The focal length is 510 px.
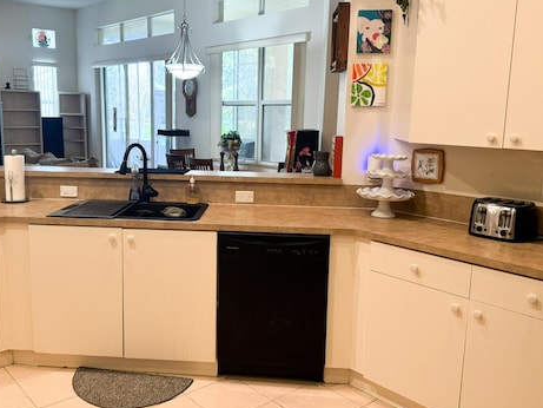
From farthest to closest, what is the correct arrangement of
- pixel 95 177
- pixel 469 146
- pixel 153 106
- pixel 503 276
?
pixel 153 106
pixel 95 177
pixel 469 146
pixel 503 276

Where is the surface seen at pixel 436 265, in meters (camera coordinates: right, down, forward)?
(0.74, 0.28, 2.37)

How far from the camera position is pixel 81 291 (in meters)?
2.74

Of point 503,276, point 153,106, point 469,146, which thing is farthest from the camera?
point 153,106

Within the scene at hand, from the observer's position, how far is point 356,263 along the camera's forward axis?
268cm

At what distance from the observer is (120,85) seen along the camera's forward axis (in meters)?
9.05

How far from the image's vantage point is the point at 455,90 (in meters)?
2.52

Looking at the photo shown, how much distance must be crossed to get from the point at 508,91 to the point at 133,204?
6.81 ft

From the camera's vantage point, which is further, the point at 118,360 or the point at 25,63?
the point at 25,63

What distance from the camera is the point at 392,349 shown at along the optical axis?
2587mm

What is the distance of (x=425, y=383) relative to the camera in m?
2.48

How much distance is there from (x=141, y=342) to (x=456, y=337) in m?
1.62

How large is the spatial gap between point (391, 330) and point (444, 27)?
1498 mm

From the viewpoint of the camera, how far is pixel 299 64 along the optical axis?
588 centimetres

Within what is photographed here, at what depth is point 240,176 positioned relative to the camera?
10.5ft

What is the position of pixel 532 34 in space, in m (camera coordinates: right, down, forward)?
(1.11, -0.73, 2.27)

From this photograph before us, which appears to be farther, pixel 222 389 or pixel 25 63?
pixel 25 63

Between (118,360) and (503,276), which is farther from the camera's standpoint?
(118,360)

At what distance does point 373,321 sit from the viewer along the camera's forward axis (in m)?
2.64

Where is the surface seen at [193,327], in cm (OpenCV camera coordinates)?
(-43, 67, 277)

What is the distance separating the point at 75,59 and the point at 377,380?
9203 millimetres

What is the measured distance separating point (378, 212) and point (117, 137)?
736 centimetres

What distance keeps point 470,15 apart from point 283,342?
73.0 inches
